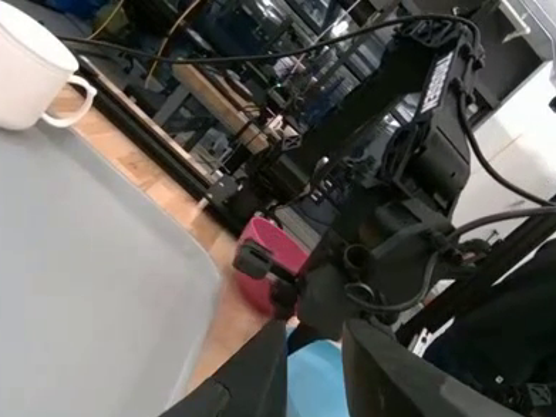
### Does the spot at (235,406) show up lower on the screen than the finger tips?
yes

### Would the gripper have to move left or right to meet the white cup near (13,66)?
left

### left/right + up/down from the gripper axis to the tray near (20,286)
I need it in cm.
20.5cm left, 8.1cm down

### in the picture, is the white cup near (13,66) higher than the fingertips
yes

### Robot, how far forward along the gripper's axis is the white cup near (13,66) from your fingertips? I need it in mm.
359mm

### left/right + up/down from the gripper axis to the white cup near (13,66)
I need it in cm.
25.6cm left, 8.0cm up

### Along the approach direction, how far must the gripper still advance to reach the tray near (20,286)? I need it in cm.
21.9cm

